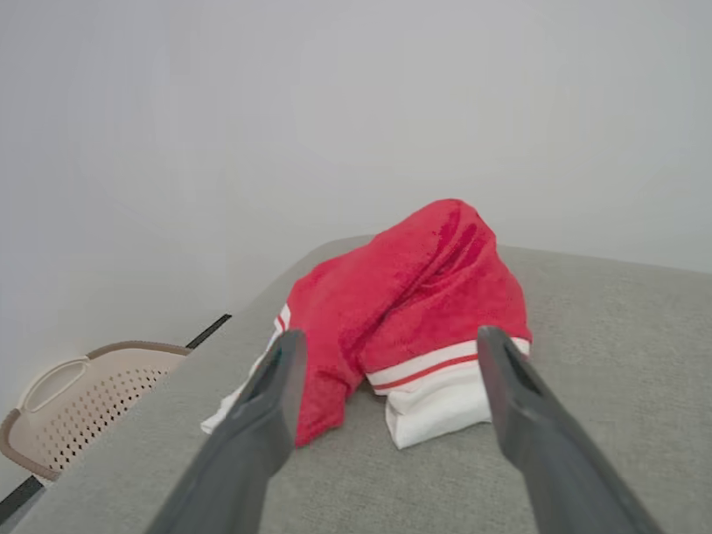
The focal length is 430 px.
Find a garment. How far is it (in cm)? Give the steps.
Pixel: (391, 304)
Endpoints: (369, 243), (431, 436)
Size in the image = sqrt((431 - 369)^2 + (436 - 243)^2) = 203 px
Physical size: about 13.0 cm
Depth = focal length * physical size / size in the image = 430 * 13.0 / 203 = 27.5 cm
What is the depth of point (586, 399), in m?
0.270
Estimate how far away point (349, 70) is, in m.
0.597
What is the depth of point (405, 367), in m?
0.260
